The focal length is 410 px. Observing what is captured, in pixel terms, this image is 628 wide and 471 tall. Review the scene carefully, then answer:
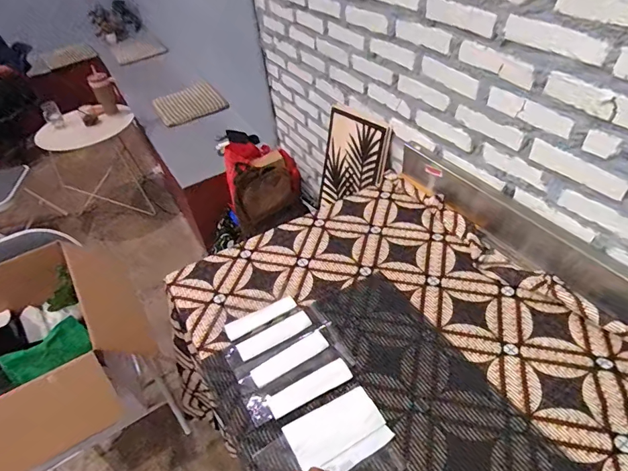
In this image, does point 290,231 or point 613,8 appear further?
point 290,231

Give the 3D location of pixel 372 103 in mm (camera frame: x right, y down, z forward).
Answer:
(189, -420, 1358)

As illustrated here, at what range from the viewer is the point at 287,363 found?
2.547ft

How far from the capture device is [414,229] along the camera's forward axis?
3.518 ft

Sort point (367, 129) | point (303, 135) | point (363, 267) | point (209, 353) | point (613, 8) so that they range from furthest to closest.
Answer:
point (303, 135), point (367, 129), point (363, 267), point (209, 353), point (613, 8)

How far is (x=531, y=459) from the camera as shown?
24.36 inches

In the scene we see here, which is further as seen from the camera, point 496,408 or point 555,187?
point 555,187

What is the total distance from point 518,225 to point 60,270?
4.281 ft

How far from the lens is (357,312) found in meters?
0.86

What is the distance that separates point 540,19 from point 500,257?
1.543 feet

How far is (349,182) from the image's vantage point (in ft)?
4.98

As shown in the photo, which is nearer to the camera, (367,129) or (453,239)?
(453,239)

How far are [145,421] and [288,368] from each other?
3.685ft

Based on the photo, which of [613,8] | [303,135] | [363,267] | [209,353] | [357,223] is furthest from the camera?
[303,135]

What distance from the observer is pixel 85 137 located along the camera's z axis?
2542 millimetres

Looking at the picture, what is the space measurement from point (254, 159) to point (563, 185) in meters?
1.58

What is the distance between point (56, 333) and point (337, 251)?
87.9 cm

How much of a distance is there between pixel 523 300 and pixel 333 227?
48.6 centimetres

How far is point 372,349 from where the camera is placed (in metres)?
0.79

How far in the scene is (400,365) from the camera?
0.76 metres

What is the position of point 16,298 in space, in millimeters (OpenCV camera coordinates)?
(-933, 203, 1290)

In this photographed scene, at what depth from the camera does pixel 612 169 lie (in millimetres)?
743

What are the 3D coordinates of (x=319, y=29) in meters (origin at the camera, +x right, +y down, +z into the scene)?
(0.019, -0.699, 1.461)
